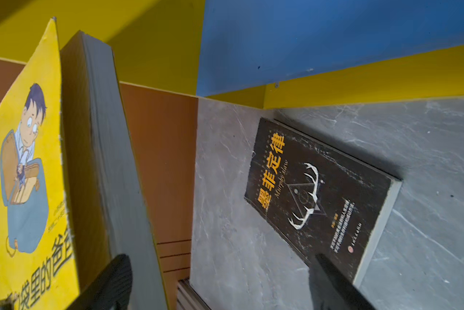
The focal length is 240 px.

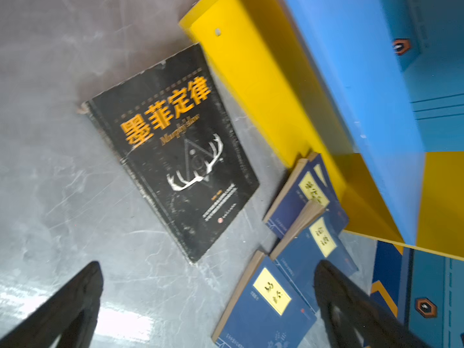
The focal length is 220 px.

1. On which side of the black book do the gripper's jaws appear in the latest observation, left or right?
right
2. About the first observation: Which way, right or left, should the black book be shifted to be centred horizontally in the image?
left
